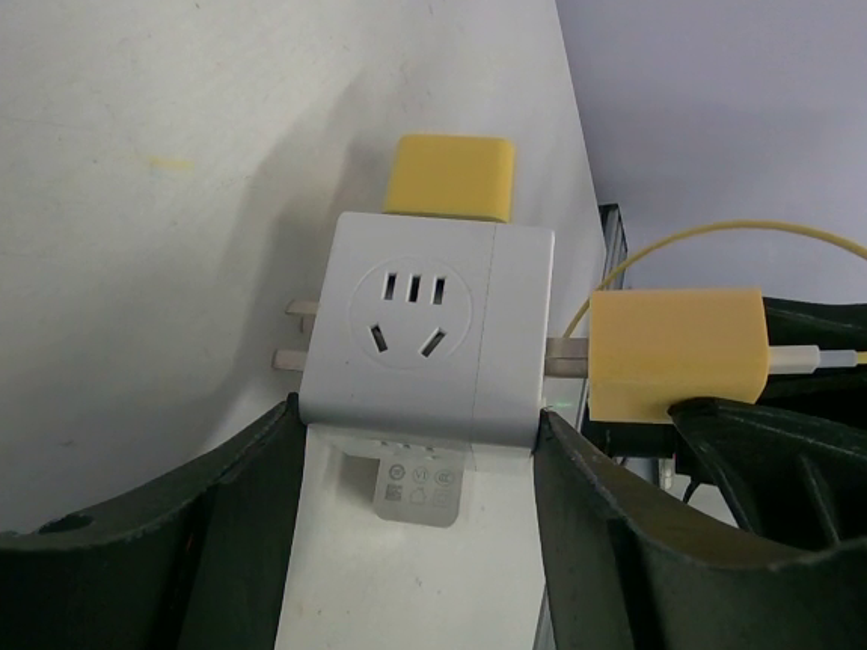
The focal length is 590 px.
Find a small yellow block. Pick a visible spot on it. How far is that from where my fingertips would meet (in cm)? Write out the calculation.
Where the fingertips would meet: pixel (422, 419), depth ≈ 14.9 cm
Small yellow block: pixel (459, 178), depth ≈ 17.7 cm
Forward = object depth − fingertip depth = 17.7 − 14.9 = 2.8 cm
Right of the fingertips ≈ 1.0 cm
Down from the fingertips ≈ -6.9 cm
Distance = √(forward² + right² + down²) = √(2.8² + 1.0² + (-6.9)²) = 7.5 cm
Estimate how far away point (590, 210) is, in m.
0.586
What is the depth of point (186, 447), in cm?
15.0
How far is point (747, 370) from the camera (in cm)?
14.1
